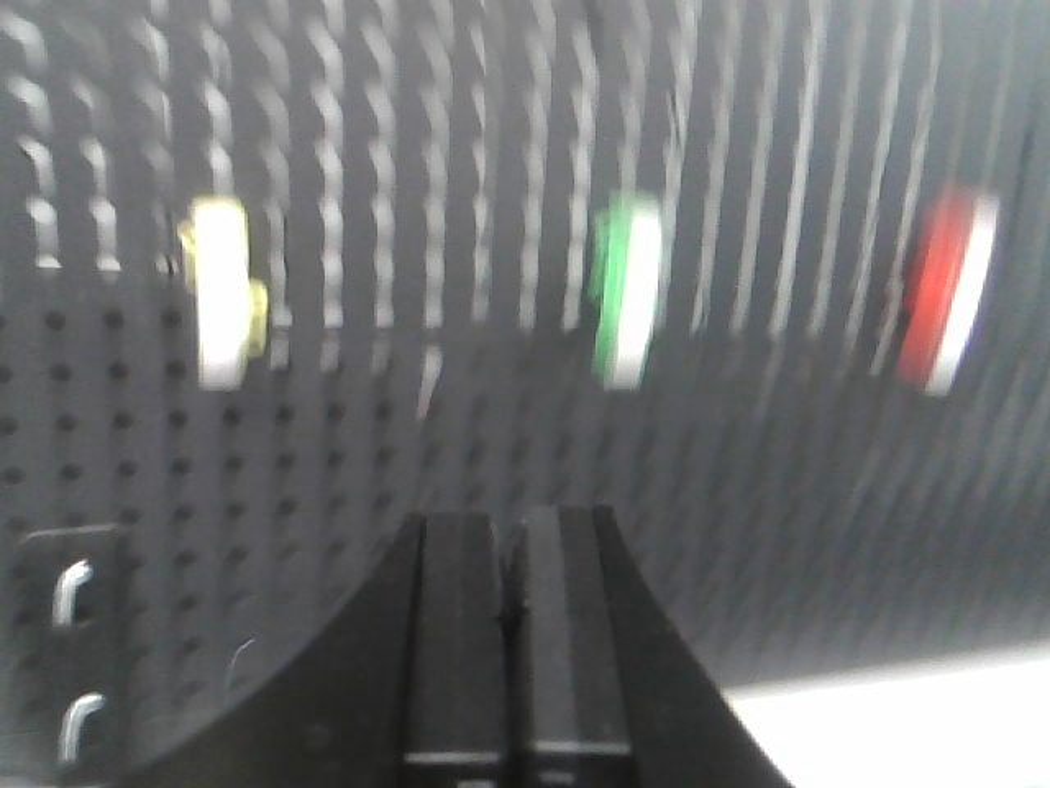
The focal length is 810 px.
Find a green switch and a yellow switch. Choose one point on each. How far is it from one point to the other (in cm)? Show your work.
Green switch: at (627, 291), depth ≈ 27.5 cm
Yellow switch: at (222, 291), depth ≈ 24.1 cm
Difference in the image plane ≈ 12.6 cm
Depth difference = 27.5 - 24.1 = 3.4 cm
Distance = √(difference in the image plane² + depth difference²) = √(12.6² + 3.4²) = 13.1 cm
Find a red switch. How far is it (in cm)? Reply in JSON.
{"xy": [947, 294], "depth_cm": 33.2}
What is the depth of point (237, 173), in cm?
25.1
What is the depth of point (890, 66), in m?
0.311
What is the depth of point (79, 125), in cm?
23.7
